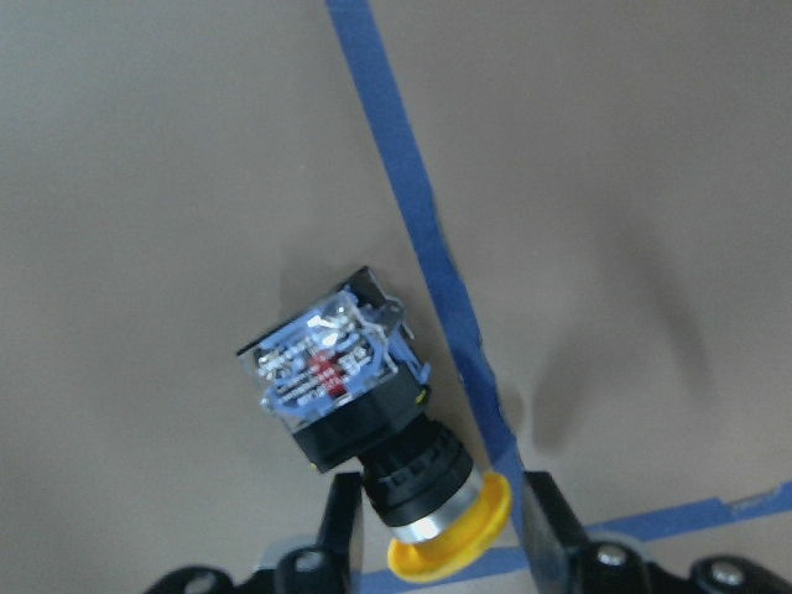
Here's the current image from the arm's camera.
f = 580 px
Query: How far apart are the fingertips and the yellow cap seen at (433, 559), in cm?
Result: The gap is 2.0cm.
